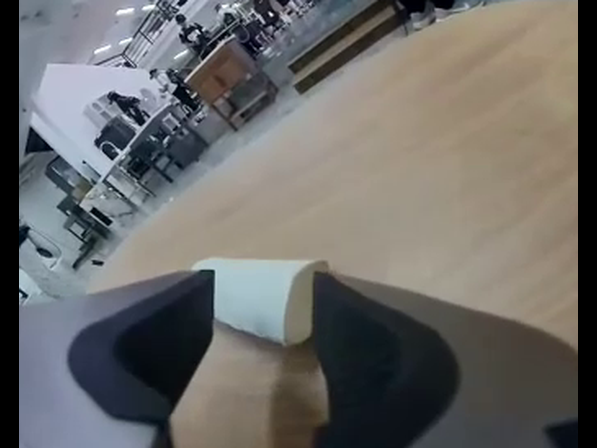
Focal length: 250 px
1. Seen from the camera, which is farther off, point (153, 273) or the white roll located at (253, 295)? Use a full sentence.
Of point (153, 273) and the white roll located at (253, 295), the more remote from the camera is point (153, 273).
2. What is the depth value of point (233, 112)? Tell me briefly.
The camera sees point (233, 112) at a depth of 95.9 inches.
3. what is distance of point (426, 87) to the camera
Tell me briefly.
From the lens, point (426, 87) is about 6.9 inches away.
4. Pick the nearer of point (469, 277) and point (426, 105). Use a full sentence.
Point (469, 277) and point (426, 105) differ in depth, and the closer of them is point (469, 277).
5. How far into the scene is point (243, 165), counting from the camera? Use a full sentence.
The estimated depth of point (243, 165) from the camera is 13.2 inches.
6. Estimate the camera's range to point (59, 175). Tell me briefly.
The range from the camera to point (59, 175) is 147.1 inches.
